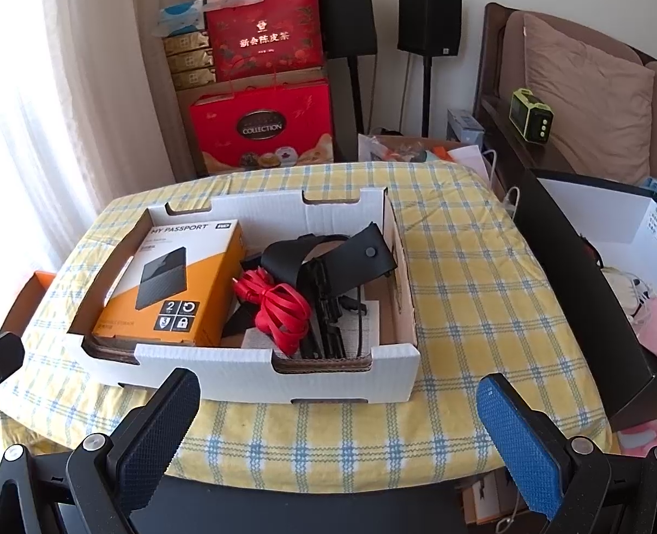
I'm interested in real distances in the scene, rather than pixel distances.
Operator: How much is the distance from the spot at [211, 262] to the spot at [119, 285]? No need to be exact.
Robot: 9cm
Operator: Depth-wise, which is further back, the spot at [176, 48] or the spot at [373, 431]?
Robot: the spot at [176, 48]
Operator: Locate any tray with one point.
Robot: [260, 376]
